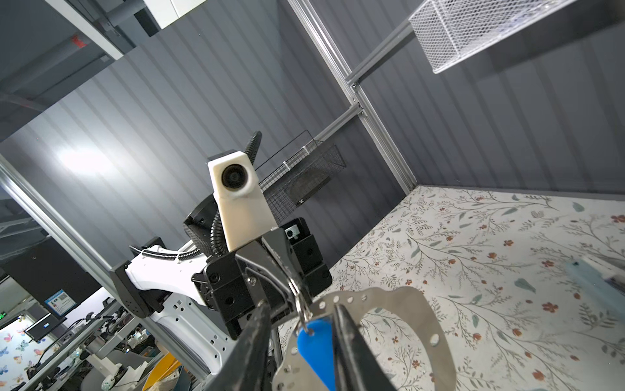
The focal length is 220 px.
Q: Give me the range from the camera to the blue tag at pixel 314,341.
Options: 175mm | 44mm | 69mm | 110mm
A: 110mm
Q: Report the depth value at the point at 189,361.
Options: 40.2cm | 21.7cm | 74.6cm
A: 74.6cm
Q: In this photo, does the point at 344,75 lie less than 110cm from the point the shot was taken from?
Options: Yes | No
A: Yes
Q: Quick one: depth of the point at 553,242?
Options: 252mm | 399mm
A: 399mm
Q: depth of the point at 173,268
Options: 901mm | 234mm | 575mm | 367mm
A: 367mm
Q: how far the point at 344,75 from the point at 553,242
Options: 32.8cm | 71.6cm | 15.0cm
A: 71.6cm
